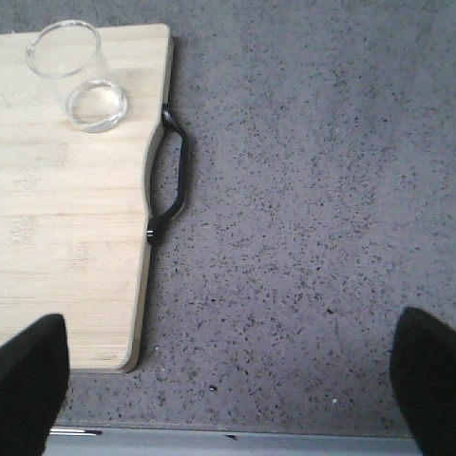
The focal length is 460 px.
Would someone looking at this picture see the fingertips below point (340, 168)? Yes.
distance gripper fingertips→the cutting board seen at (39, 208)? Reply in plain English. The gap is 0.246 m.
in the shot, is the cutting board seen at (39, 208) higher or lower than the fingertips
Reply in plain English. In the shot, the cutting board seen at (39, 208) appears higher than the fingertips.
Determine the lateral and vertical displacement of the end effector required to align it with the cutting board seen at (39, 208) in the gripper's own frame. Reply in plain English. Move 0.132 m to the left and 0.035 m down.
